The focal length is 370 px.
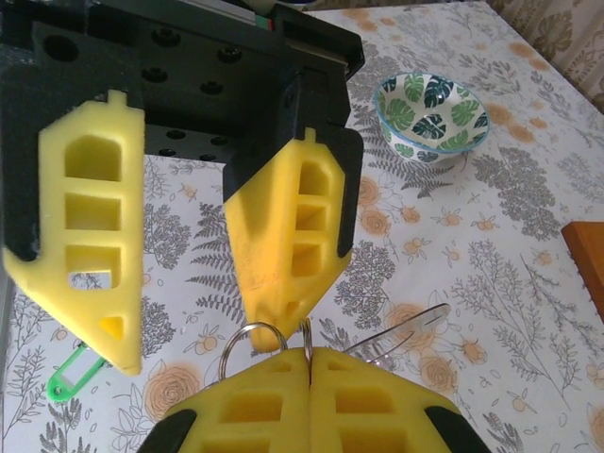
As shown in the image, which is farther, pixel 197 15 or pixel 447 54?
pixel 447 54

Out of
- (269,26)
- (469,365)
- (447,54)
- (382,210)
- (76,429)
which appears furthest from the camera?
(447,54)

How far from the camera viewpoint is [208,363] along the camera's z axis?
0.281 metres

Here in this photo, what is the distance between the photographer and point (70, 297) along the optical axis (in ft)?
0.253

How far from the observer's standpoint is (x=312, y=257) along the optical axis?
114 mm

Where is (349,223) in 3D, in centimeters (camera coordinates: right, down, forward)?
(1.4, -0.1, 11.6)

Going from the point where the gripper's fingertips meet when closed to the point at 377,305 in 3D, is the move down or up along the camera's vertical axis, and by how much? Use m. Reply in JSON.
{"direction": "down", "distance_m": 0.033}

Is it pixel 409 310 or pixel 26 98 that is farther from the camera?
pixel 409 310

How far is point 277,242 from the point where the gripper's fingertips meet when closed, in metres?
0.035

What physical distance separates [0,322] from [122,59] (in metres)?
0.308

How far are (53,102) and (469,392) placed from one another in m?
0.318

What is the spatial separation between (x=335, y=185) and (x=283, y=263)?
0.028 m

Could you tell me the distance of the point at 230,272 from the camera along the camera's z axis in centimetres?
32.4

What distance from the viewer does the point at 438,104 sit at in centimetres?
42.7

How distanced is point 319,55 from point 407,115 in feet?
1.135

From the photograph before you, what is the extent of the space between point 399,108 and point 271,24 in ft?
1.145

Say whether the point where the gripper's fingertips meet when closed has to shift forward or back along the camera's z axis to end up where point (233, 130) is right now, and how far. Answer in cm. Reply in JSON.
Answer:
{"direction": "forward", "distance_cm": 4.0}

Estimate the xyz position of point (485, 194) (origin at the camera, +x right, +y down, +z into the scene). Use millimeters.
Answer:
(197, -34, 399)

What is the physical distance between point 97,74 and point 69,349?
0.890 ft

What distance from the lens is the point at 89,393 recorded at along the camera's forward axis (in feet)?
0.862

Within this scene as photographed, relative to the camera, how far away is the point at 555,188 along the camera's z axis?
1.358ft

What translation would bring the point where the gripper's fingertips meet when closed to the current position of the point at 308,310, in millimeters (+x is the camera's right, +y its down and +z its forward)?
(0, -10, 19)

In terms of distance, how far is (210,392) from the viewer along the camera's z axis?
7.0 centimetres

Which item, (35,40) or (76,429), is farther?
(76,429)

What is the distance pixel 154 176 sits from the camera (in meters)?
0.373

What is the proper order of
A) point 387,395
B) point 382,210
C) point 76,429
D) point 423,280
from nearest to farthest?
point 387,395 → point 76,429 → point 423,280 → point 382,210

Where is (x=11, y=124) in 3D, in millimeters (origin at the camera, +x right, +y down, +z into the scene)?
(-56, -20, 70)
